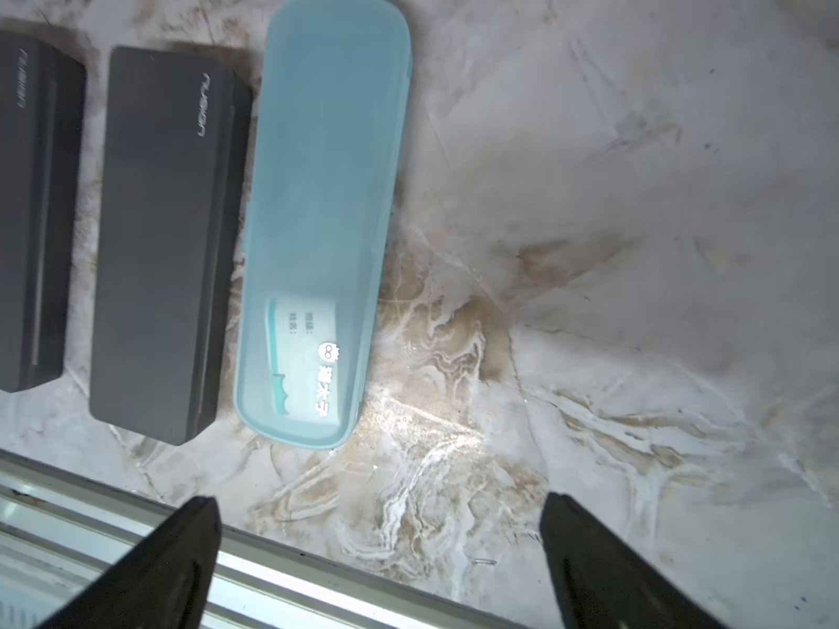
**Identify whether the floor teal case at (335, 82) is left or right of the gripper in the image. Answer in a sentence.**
Relative to my fingers, the floor teal case at (335, 82) is on my left.

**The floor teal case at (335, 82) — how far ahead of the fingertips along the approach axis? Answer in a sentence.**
The approach depth from the fingertips to the floor teal case at (335, 82) is about 138 millimetres.

